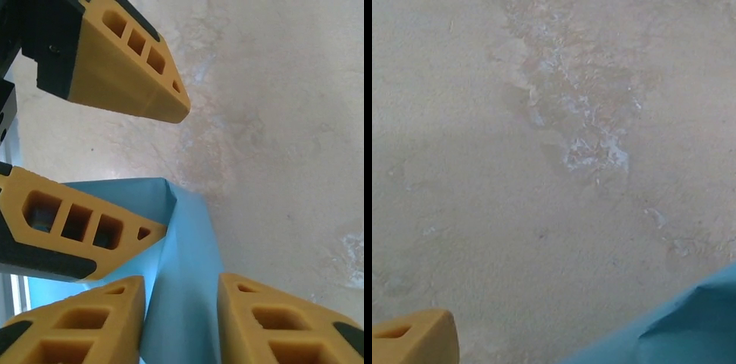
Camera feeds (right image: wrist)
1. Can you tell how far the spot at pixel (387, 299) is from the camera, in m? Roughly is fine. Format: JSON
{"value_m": 0.21}
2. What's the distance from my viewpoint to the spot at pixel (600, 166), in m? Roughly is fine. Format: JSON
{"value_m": 0.27}
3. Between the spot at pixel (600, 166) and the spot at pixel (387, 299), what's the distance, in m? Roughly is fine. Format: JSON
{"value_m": 0.13}
